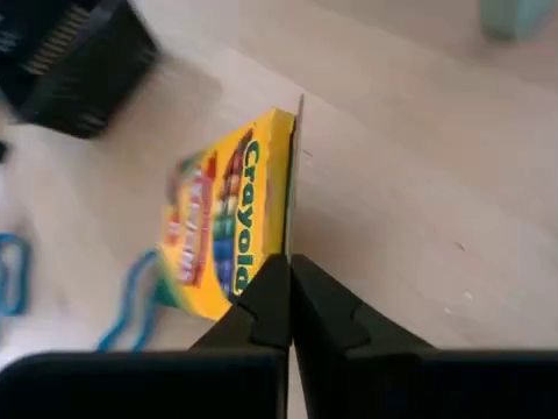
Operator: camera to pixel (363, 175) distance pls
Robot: 17.3 centimetres
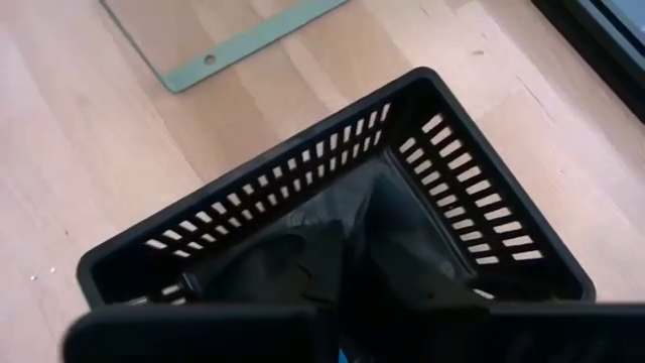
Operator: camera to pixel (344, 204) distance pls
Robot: 17.6 centimetres
